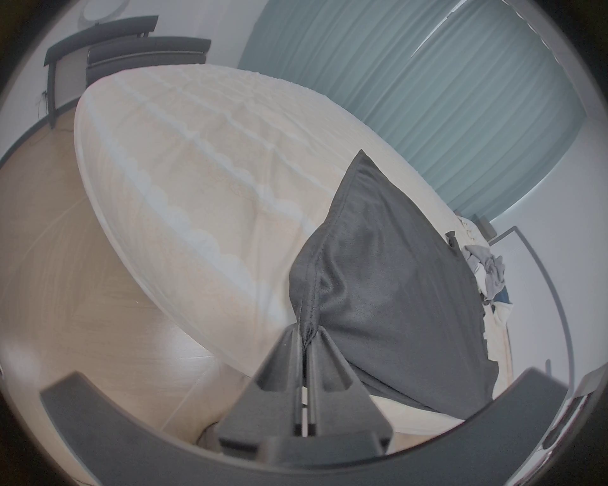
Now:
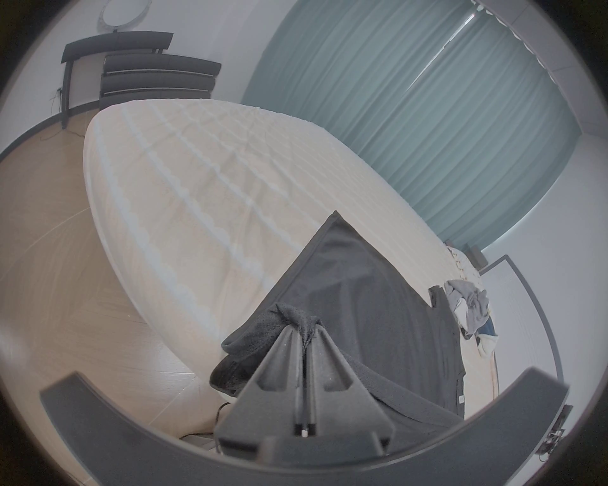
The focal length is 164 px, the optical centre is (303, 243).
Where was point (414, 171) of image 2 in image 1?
[421, 139]
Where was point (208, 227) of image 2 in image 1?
[226, 166]
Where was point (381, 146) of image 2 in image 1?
[386, 113]
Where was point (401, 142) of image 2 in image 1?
[406, 109]
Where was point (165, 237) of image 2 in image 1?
[172, 177]
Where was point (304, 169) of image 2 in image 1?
[317, 125]
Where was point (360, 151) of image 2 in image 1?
[363, 118]
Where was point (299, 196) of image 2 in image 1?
[319, 147]
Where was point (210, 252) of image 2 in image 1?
[232, 191]
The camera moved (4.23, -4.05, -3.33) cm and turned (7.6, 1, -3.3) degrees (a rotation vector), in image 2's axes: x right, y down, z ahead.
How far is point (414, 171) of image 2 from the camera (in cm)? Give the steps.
Same point in image 1: (421, 139)
Lens distortion: too large to triangulate
Depth ≈ 126.1 cm
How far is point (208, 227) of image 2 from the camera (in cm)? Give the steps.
Same point in image 1: (226, 166)
Lens distortion: too large to triangulate
Depth ≈ 18.5 cm
